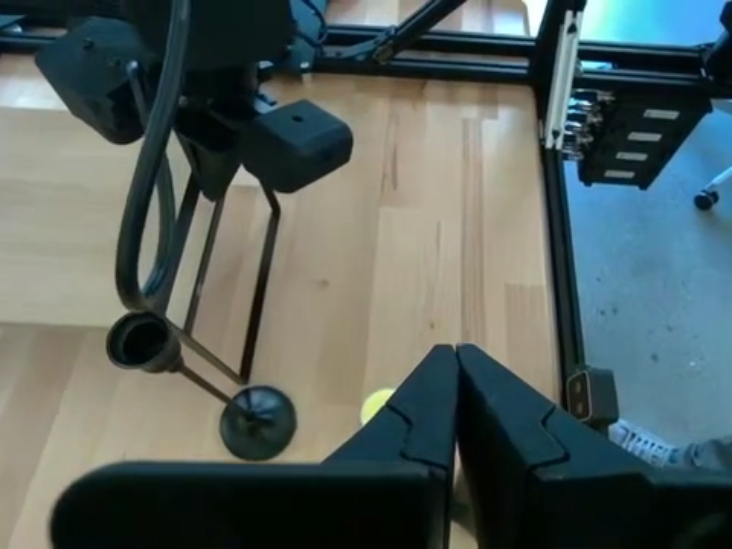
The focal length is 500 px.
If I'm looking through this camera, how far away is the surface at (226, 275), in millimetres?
538 mm
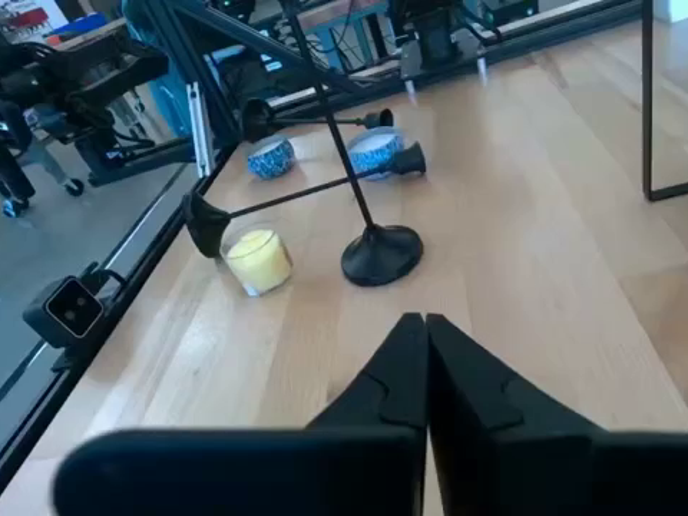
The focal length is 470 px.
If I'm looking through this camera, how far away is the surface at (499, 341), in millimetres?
273 mm
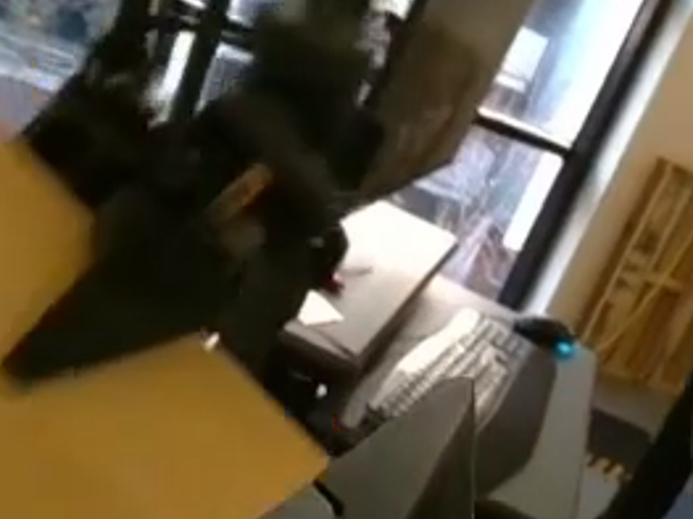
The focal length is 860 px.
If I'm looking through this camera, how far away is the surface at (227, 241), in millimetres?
346 mm
